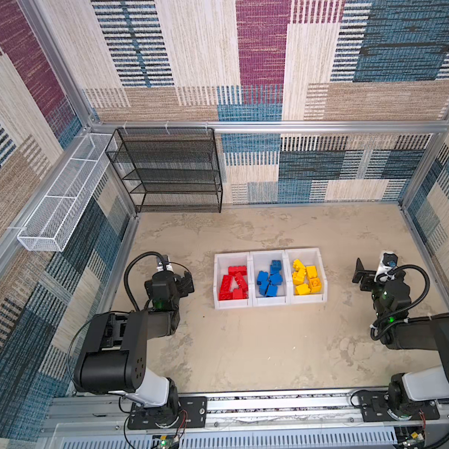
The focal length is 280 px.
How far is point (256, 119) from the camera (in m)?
0.962
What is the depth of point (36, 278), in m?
0.729
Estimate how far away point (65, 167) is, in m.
0.795
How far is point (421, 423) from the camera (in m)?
0.725
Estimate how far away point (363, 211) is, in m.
1.212
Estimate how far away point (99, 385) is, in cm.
44.2
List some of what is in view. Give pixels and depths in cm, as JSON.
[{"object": "red long brick tall", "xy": [225, 293], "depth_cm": 94.2}, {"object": "red wide brick", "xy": [233, 270], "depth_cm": 99.5}, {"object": "white wire mesh basket", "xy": [51, 227], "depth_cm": 71.3}, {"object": "black wire shelf rack", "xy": [163, 170], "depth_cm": 111.8}]
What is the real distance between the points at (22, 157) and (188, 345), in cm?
66.1
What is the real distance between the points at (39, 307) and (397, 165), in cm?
126.8
